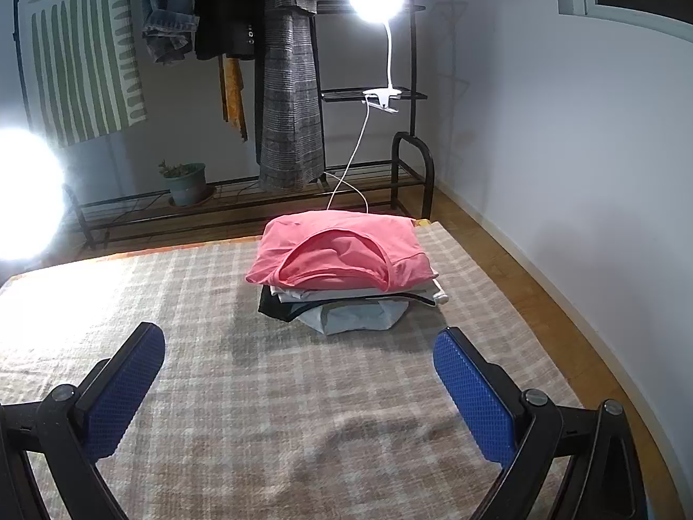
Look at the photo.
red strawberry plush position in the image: not visible
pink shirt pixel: (342,254)
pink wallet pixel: pink wallet not visible
